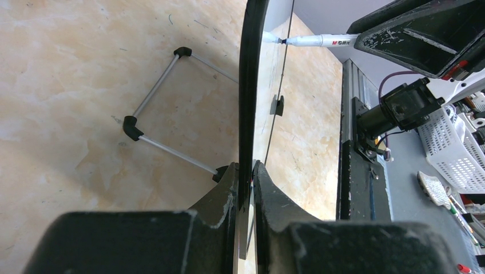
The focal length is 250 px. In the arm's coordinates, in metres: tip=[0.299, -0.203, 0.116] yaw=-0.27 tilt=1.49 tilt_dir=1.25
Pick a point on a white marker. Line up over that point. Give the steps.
White marker: pixel (324, 40)
Going straight down, the gripper lands at: (182, 214)
Offset right in the picture ≈ 0.044 m
Offset up in the picture ≈ 0.108 m
Picture right, in the arm's axes = (cos(yaw), sin(yaw)) = (cos(-0.27), sin(-0.27)) = (0.964, -0.267)
Picture up, in the arm's axes = (-sin(yaw), cos(yaw)) = (0.267, 0.964)
Move = offset right × picture right + offset up × picture up = 0.044 × (0.964, -0.267) + 0.108 × (0.267, 0.964) = (0.071, 0.092) m
New position = tip + move = (0.299, -0.203) + (0.071, 0.092) = (0.370, -0.111) m
Distance to move = √(0.071² + 0.092²) = 0.116 m
Lined up already (within 0.02 m)? 0.116 ≥ 0.02, so no
